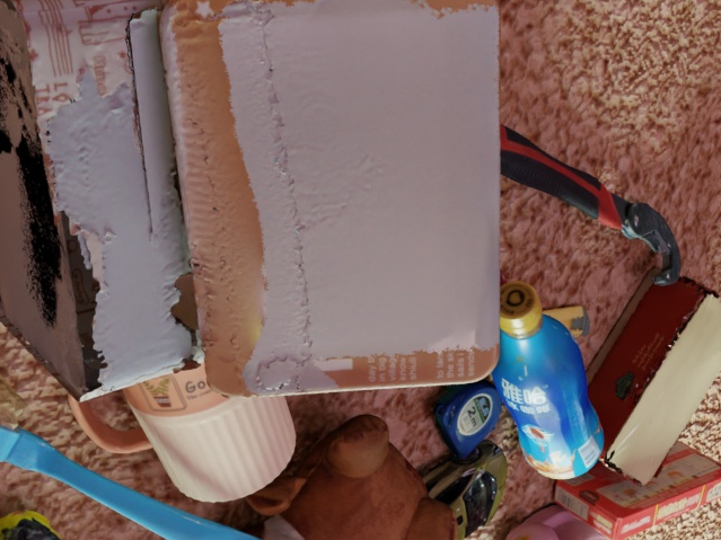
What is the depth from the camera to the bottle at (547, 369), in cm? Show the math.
Edges: (528, 284), (553, 480)
Real size parallel to the image plane: about 14.1 cm
Size in pixels = sqrt((553 - 528)^2 + (480 - 284)^2) = 198 px
Focal length: about 1040 px
Depth = focal length * real size / size in pixels = 1040 * 14.1 / 198 = 74.1 cm
